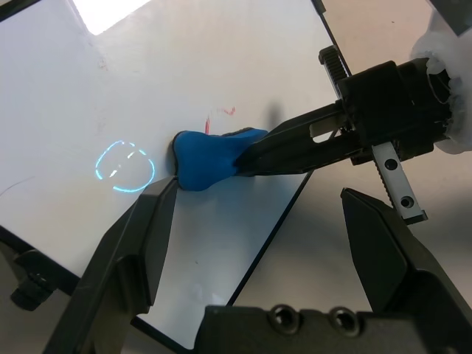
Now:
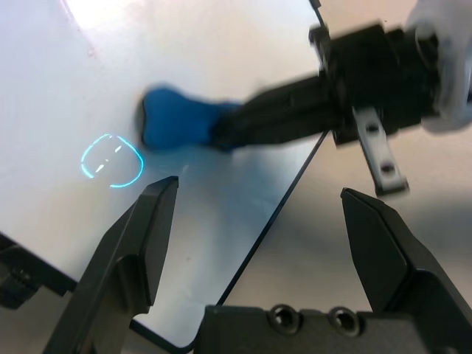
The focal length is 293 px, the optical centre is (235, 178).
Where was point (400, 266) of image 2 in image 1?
on the gripper
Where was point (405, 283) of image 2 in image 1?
on the gripper
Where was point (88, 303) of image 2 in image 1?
on the gripper
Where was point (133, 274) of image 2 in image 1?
on the gripper
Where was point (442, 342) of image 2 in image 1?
on the gripper
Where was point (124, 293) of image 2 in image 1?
on the gripper
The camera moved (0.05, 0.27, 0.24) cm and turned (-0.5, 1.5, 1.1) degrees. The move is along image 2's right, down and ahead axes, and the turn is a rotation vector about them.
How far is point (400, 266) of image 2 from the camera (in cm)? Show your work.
In image 1: it moves with the camera, so can't triangulate
Depth by eye ≈ 8.2 cm
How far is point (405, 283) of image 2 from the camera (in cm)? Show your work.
In image 1: it moves with the camera, so can't triangulate
Depth by eye ≈ 8.1 cm
